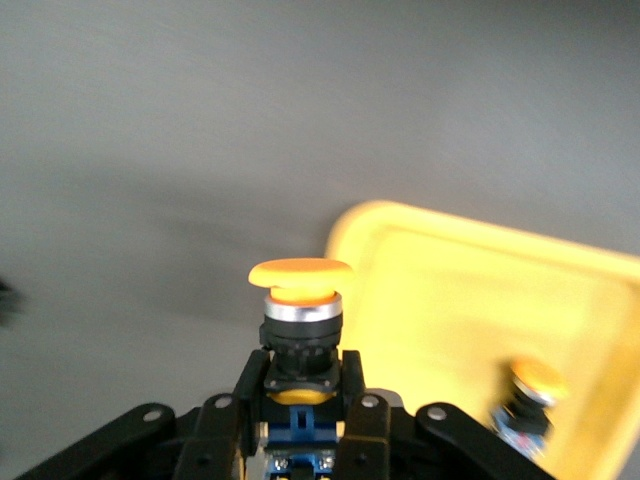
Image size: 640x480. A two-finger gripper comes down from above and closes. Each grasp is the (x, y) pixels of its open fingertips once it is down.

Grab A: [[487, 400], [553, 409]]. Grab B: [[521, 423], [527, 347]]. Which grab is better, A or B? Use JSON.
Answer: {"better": "A", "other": "finger_hits_object"}

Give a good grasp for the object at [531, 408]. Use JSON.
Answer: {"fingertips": [[492, 391], [556, 404]]}

